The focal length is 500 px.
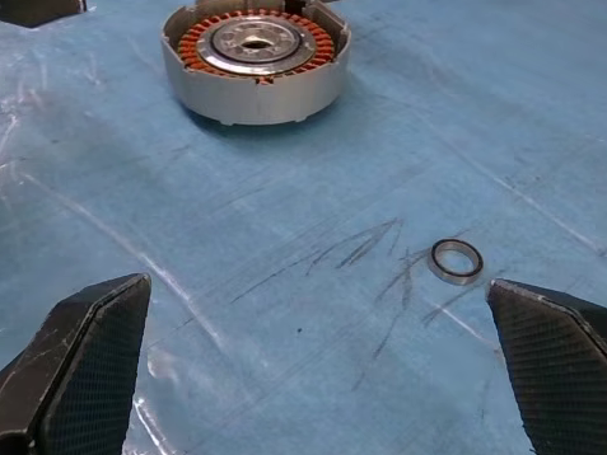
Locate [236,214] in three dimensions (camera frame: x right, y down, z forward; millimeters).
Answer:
(-28, -5, 206)

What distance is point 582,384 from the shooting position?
7.7 cm

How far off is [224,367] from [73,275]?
0.07 meters

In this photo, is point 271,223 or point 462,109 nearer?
point 271,223

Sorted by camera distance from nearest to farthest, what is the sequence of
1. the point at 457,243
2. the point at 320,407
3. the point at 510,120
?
the point at 320,407, the point at 457,243, the point at 510,120

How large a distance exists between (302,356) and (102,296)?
0.09 metres

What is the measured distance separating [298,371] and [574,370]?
0.309 feet

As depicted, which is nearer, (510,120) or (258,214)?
(258,214)

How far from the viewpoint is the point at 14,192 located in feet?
0.69

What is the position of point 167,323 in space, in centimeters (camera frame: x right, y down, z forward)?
(-4.7, 3.4, 17.1)

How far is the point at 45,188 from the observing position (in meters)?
0.21

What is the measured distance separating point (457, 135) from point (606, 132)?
0.07 meters

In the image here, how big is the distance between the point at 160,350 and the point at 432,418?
0.09 meters

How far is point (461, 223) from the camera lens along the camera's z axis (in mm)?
207

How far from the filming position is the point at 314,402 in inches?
5.98

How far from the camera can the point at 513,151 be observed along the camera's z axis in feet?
0.79

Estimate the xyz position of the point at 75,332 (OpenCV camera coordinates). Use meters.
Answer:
(-0.033, 0.015, 0.071)

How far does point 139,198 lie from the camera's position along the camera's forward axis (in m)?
0.21

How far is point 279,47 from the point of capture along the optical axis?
248 mm

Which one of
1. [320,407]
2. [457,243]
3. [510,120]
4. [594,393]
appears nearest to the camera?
[594,393]

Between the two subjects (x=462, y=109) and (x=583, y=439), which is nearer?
(x=583, y=439)

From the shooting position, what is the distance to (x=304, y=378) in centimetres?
15.8

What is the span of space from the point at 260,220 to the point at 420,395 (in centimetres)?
9.0
